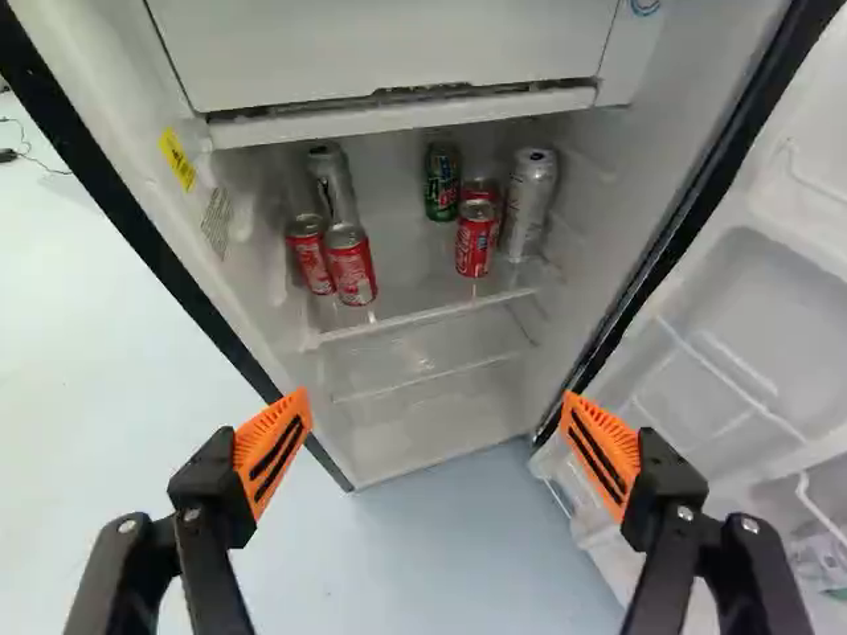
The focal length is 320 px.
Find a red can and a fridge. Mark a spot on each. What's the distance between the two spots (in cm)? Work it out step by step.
Red can: at (478, 214), depth ≈ 43.6 cm
Fridge: at (680, 294), depth ≈ 26.8 cm
Gap across the image ≈ 19.8 cm
Depth gap = 43.6 - 26.8 = 16.8 cm
Distance = √(gap across the image² + depth gap²) = √(19.8² + 16.8²) = 26.0 cm
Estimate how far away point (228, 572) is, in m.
0.088
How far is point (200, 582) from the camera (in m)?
0.084
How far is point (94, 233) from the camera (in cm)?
127.4
